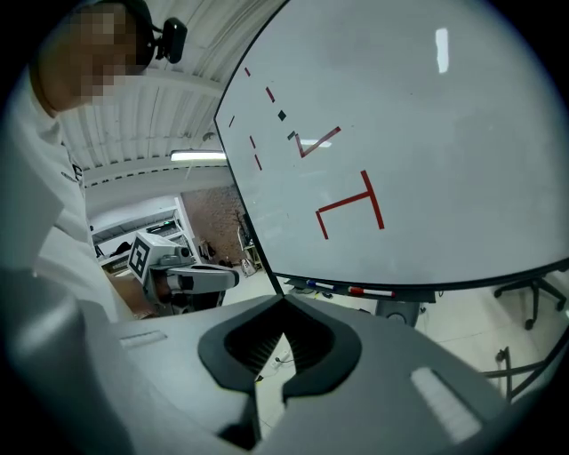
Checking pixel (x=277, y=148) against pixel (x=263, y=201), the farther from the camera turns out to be pixel (x=263, y=201).
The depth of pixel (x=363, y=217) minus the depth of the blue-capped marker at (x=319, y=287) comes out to -0.129 m.
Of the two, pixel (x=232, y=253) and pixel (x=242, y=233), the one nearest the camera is pixel (x=242, y=233).
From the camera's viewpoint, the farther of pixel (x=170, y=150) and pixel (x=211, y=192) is pixel (x=211, y=192).
